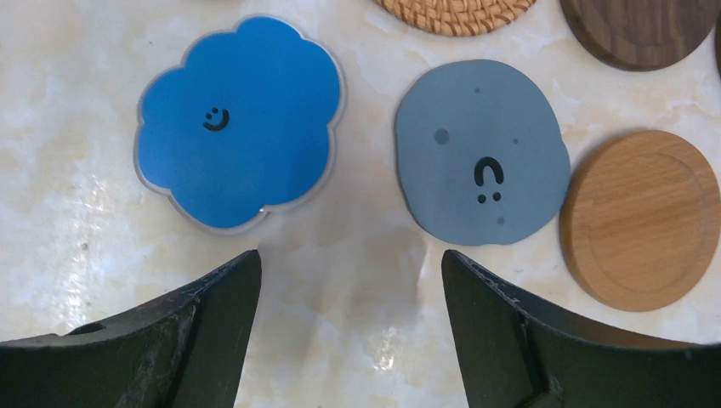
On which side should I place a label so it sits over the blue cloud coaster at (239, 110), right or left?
left
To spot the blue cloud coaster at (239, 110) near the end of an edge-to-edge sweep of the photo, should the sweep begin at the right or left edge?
right
